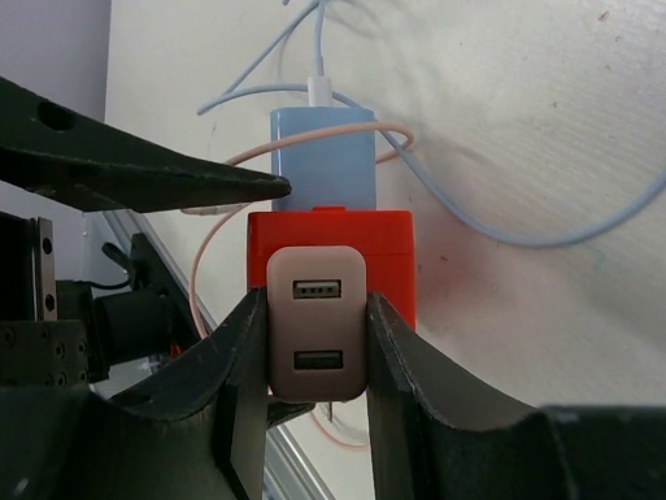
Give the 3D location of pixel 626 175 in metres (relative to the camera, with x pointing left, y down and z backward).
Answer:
(-0.097, -0.024, -0.168)

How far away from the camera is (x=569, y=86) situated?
17.8 cm

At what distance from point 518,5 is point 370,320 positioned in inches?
5.49

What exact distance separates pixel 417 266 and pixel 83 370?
0.148 meters

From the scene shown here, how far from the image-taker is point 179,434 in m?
0.053

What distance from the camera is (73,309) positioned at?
1.292 ft

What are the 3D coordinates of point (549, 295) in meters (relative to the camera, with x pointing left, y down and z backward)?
(-0.083, 0.017, -0.195)

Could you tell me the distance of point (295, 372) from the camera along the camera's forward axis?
0.129 metres

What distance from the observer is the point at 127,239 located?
55.9 cm

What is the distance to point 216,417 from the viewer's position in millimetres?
71

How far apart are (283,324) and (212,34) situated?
30.3 centimetres

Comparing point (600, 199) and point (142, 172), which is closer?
point (142, 172)

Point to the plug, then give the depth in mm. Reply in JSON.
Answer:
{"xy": [317, 338], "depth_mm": 130}

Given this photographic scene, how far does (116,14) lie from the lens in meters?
0.515

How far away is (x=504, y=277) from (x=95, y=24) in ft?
1.806

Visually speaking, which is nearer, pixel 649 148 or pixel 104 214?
pixel 649 148

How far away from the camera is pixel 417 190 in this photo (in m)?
0.238

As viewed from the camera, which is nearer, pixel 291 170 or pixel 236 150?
pixel 291 170
